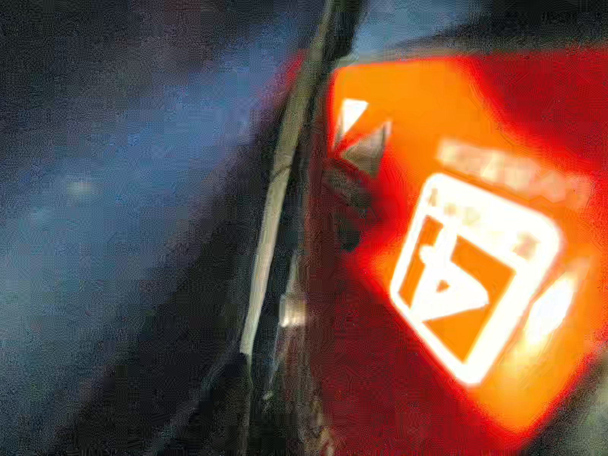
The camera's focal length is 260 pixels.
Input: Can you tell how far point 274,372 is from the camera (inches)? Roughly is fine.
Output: 4 in.
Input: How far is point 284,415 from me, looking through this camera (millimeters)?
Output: 83 mm.
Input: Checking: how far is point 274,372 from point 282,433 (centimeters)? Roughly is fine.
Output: 3 cm.
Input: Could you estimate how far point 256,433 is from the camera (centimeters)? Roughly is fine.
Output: 6 cm.
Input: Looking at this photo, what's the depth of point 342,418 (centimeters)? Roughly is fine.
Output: 6 cm.
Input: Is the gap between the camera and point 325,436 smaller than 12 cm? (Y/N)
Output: Y.
